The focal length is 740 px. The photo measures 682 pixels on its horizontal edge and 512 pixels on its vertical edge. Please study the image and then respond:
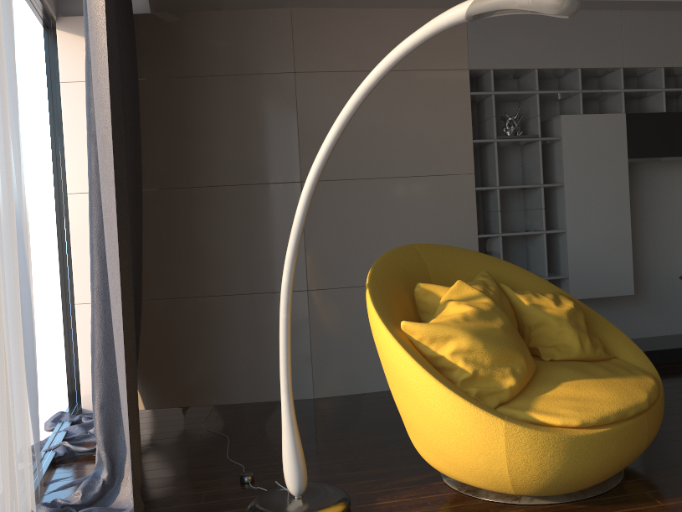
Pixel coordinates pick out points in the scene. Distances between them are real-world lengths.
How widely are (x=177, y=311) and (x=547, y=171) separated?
108 inches

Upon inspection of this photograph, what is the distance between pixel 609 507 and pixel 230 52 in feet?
11.3

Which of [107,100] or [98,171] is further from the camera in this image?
[98,171]

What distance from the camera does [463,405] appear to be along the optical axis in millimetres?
2530

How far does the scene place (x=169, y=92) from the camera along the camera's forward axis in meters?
4.74

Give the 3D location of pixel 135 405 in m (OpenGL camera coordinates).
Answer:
(-0.82, -0.60, -3.08)

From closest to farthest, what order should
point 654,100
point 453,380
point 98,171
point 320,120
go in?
point 453,380, point 98,171, point 320,120, point 654,100

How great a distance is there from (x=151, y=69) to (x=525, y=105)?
2.53m

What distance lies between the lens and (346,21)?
472cm

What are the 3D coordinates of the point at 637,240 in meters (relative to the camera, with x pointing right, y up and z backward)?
(2.26, 0.11, -5.44)

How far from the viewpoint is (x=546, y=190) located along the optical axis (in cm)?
526

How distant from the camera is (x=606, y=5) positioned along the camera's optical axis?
483cm

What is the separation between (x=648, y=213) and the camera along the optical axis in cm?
544

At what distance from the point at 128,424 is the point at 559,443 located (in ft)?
5.12

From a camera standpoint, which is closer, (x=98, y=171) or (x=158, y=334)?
(x=98, y=171)

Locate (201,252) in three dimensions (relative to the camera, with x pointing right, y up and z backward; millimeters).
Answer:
(-881, 23, -4791)

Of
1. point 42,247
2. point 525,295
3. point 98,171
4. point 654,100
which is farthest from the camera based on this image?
point 654,100

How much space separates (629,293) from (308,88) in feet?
8.63

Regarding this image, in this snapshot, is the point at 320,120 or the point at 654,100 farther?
the point at 654,100

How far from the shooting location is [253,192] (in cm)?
476

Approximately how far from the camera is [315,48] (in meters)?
4.71

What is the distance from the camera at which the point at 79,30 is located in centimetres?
475

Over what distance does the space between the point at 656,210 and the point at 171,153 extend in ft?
11.7
